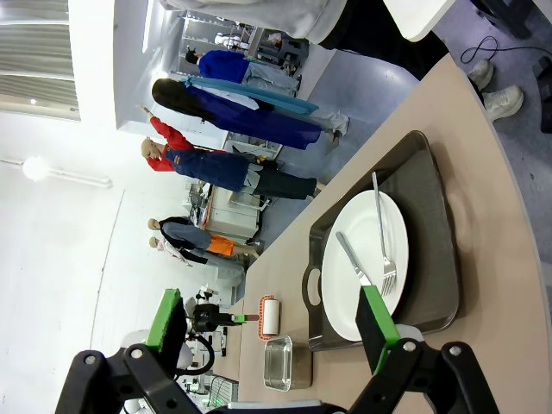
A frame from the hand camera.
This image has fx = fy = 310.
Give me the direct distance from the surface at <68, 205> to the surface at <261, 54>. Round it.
around 170in
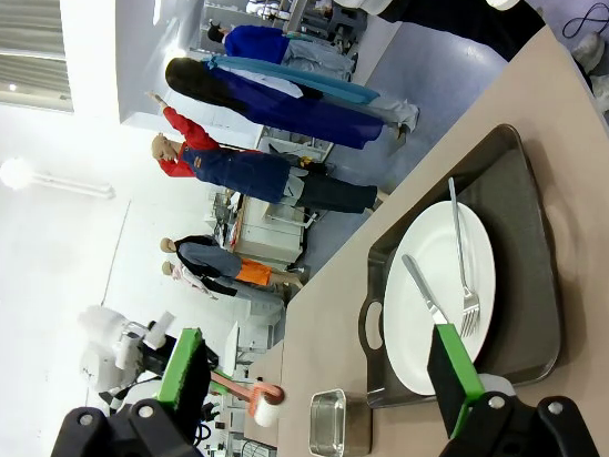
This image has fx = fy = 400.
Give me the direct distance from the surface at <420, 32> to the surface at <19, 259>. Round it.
around 219in
